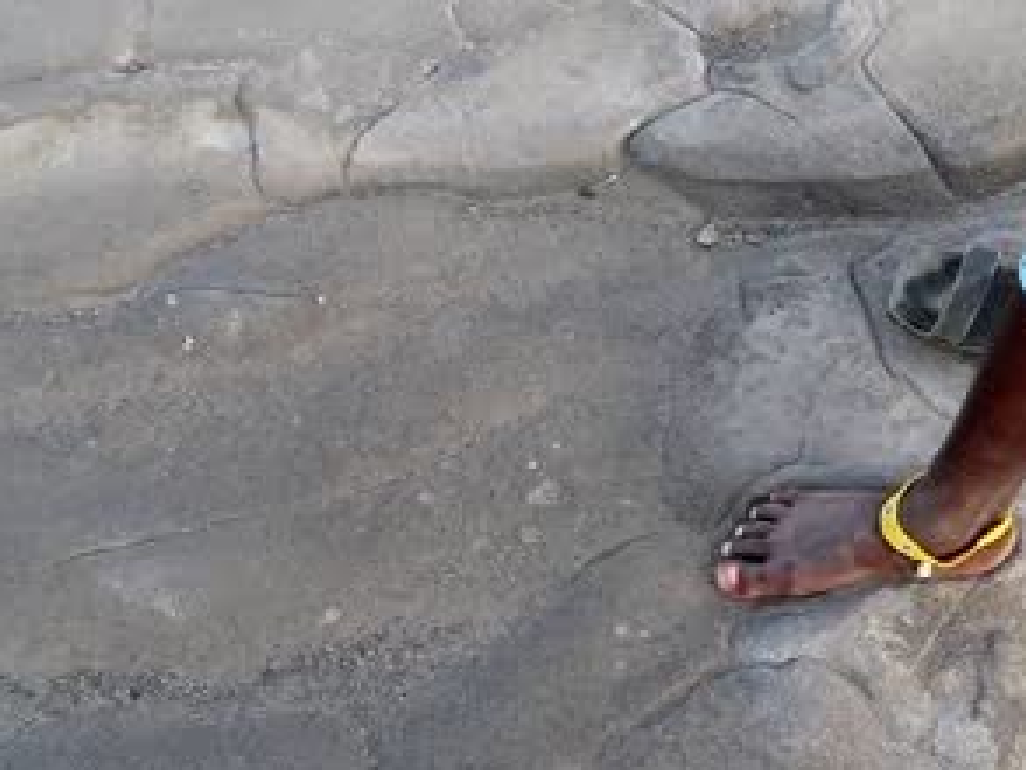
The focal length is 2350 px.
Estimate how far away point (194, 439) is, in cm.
208.3
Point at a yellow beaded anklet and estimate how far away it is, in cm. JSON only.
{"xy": [919, 551], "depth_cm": 193.8}
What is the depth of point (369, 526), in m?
2.033
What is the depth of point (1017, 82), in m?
2.279
